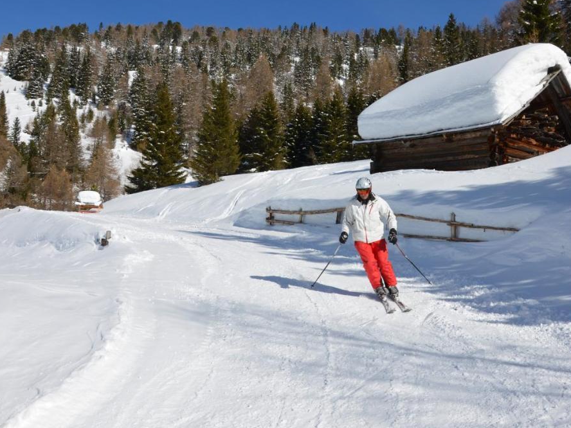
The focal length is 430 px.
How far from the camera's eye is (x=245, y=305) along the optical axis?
637 cm

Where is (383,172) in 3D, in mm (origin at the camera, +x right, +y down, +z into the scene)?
(4266, -1806, 18328)

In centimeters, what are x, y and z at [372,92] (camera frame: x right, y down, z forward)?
(1186, -1658, 5717)

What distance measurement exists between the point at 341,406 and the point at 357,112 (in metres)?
45.2

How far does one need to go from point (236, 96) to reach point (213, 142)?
3781 cm

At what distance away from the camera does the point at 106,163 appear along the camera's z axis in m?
57.7

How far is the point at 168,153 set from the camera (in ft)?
136

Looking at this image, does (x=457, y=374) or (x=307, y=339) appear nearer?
(x=457, y=374)

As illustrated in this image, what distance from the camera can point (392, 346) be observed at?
458 centimetres

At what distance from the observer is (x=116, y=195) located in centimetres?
5929

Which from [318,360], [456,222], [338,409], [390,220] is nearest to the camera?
[338,409]

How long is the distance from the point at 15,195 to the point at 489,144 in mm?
46900

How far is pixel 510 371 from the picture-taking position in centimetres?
378

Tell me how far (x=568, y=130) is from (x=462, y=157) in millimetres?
6428

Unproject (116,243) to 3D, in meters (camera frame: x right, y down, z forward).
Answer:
(-4.36, 0.75, 11.59)

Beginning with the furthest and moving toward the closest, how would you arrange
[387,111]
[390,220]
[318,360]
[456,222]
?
[387,111], [456,222], [390,220], [318,360]

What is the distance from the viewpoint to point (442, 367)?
3.94 meters

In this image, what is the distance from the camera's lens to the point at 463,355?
13.9ft

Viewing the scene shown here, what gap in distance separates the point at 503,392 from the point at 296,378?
1.73m

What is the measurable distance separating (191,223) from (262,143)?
2200 cm

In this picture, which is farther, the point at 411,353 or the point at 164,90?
the point at 164,90

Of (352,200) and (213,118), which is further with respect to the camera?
(213,118)

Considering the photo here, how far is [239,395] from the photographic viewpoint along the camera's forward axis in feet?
11.9
